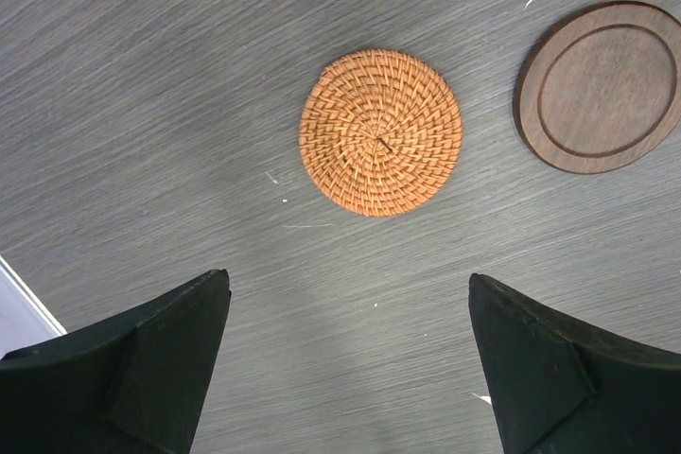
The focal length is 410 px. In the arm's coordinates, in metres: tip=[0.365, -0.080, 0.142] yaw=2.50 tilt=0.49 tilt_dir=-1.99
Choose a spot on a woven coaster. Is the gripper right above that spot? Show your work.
Woven coaster: pixel (380, 131)
Going straight down, the gripper lands at: (372, 185)
Gap right in the picture ≈ 0.005 m
Gap up in the picture ≈ 0.034 m
Picture right, in the arm's axes = (cos(yaw), sin(yaw)) = (cos(2.50), sin(2.50)) = (-0.801, 0.598)
Picture up, in the arm's axes = (-sin(yaw), cos(yaw)) = (-0.598, -0.801)
Move = gap right * picture right + gap up * picture up = 0.005 * (-0.801, 0.598) + 0.034 * (-0.598, -0.801) = (-0.024, -0.024) m
New position = tip + move = (0.365, -0.080) + (-0.024, -0.024) = (0.341, -0.104) m
Length of the move = sqrt((-0.024)^2 + (-0.024)^2) = 0.034 m
Lined up (within 0.02 m)? 0.034 >= 0.02, so no
